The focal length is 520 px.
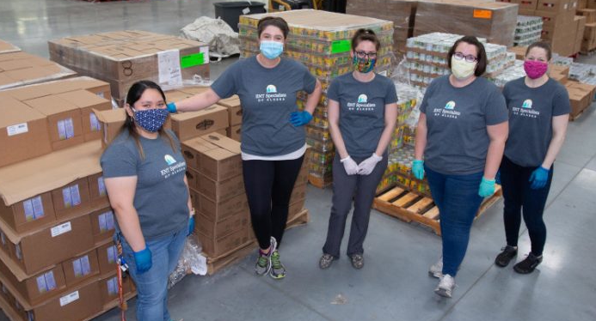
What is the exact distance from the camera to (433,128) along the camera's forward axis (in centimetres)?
360

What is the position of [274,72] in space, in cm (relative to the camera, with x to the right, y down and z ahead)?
(-16, -63, 375)

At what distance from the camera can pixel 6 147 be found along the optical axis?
11.4 feet

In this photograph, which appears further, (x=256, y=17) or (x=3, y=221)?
(x=256, y=17)

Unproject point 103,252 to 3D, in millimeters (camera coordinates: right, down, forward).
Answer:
(-1331, 638, 3663)

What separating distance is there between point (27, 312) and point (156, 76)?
2.40 m

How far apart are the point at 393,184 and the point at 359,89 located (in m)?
2.25

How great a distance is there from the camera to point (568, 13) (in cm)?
1118

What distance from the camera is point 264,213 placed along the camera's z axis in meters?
3.99

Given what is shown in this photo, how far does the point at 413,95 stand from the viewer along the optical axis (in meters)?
6.11

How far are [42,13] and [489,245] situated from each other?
603 inches

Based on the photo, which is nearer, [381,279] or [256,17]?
[381,279]

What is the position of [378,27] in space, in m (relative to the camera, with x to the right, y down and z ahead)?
(0.93, -1.53, 5.89)

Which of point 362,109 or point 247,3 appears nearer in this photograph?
point 362,109

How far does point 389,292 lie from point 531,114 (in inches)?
69.2

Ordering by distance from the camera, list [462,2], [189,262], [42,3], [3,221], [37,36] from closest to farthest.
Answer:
[3,221] < [189,262] < [462,2] < [37,36] < [42,3]

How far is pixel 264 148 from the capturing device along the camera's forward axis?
12.4 ft

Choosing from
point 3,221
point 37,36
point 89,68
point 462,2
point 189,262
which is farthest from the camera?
point 37,36

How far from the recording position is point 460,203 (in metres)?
3.65

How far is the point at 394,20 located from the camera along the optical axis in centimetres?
879

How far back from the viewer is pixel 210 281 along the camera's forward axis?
13.9ft

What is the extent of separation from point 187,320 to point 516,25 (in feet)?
27.0

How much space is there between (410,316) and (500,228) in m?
1.79
